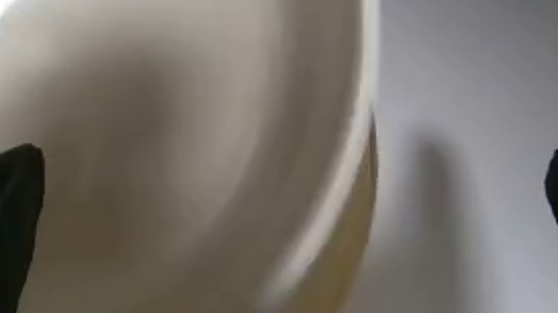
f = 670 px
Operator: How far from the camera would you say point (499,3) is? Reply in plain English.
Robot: 7.7in from the camera.
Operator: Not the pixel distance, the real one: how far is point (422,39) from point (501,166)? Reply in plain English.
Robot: They're about 1.8in apart.
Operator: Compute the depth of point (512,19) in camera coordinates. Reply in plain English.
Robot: The camera is 7.6in from point (512,19).
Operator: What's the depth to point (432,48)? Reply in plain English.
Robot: It's roughly 7.7in from the lens.
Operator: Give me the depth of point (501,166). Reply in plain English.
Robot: Roughly 7.0in from the viewpoint.
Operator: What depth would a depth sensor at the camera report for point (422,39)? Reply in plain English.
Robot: Maybe 7.8in.
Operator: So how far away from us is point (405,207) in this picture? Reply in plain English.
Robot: Roughly 7.1in.
